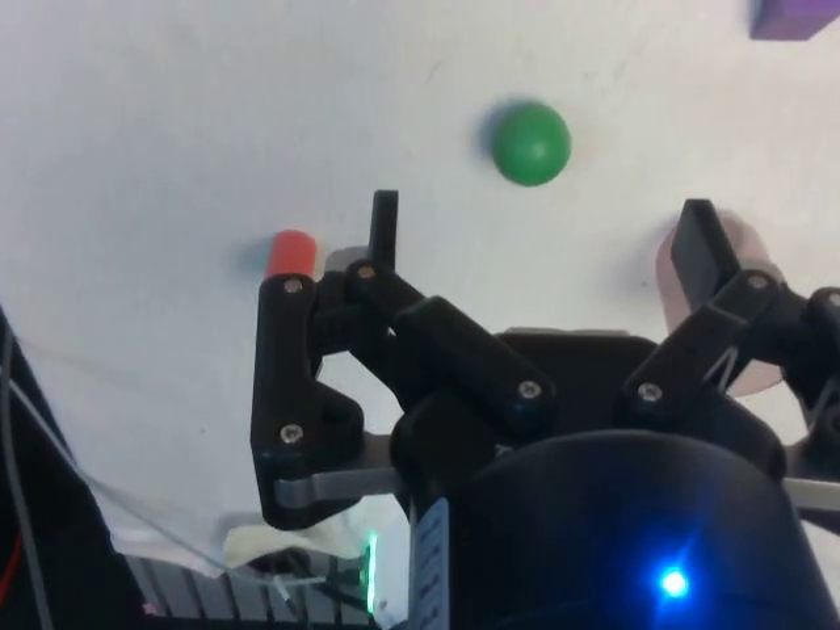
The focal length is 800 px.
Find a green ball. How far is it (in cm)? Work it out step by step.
Pixel: (532, 138)
Edges: (503, 173), (559, 116)
Span in pixels = √((559 − 503)² + (173 − 116)²) = 80 px
Real span ≈ 4.1 cm
Distance from the camera = focal length × real span ÷ span in pixels = 800 × 4.1 ÷ 80 = 41.0 cm
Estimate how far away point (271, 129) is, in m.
0.46
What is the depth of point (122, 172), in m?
0.49
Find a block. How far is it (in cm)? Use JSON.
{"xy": [771, 25], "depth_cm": 38.7}
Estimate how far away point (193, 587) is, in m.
0.94
